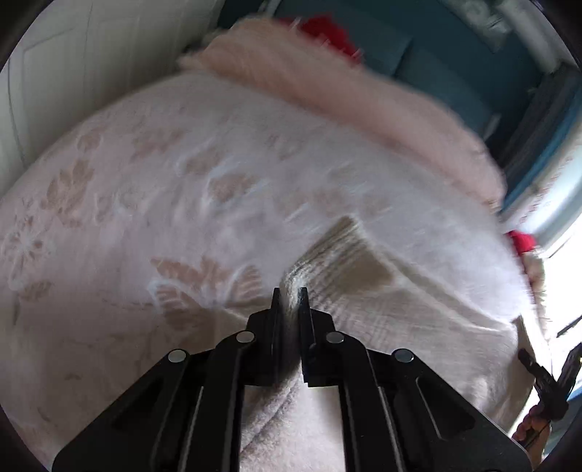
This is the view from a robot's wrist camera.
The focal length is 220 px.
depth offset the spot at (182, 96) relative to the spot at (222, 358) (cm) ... 34
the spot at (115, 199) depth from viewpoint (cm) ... 20
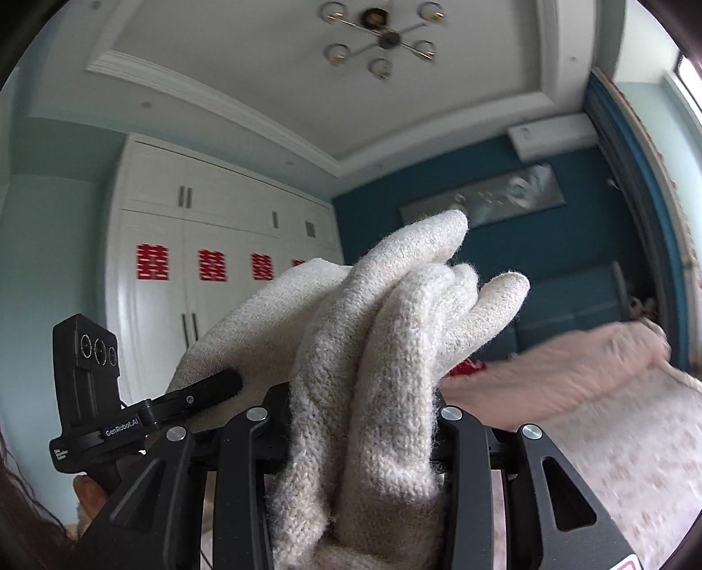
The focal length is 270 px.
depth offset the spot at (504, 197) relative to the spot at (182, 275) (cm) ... 48
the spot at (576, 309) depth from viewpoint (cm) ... 140
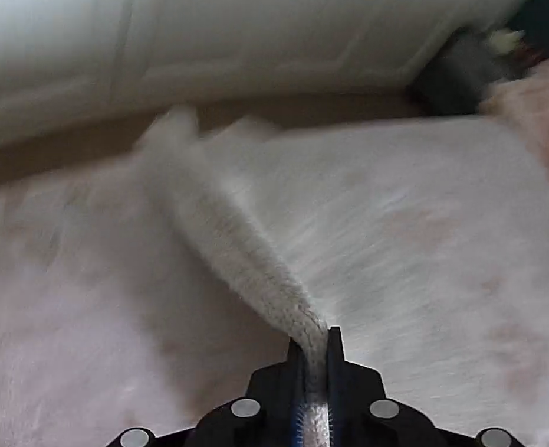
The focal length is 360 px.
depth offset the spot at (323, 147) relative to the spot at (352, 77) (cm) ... -90
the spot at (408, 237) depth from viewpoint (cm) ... 23
